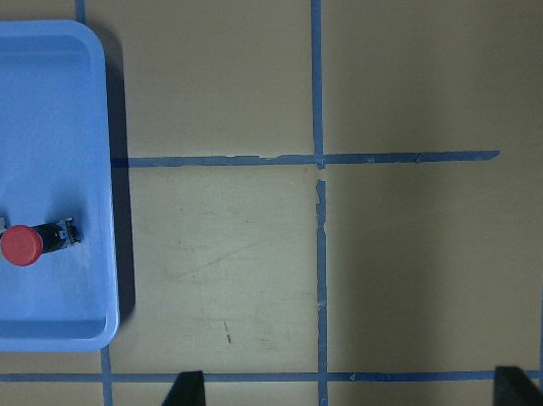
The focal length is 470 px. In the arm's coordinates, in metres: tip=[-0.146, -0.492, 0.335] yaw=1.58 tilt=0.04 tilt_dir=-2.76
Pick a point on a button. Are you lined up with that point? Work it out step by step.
Button: pixel (36, 241)
Where the gripper would land: (327, 240)
Offset right in the image ≈ -0.270 m
Offset up in the image ≈ 0.014 m
Image right, in the arm's axes = (cos(yaw), sin(yaw)) = (cos(1.58), sin(1.58)) = (-0.009, 1.000)
Image up, in the arm's axes = (-sin(yaw), cos(yaw)) = (-1.000, -0.009)
Move = offset right × image right + offset up × image up = -0.270 × (-0.009, 1.000) + 0.014 × (-1.000, -0.009) = (-0.012, -0.270) m
New position = tip + move = (-0.146, -0.492) + (-0.012, -0.270) = (-0.158, -0.762) m
Distance to move = √((-0.012)² + (-0.270)²) = 0.270 m
Lined up (within 0.02 m)? 0.270 ≥ 0.02, so no
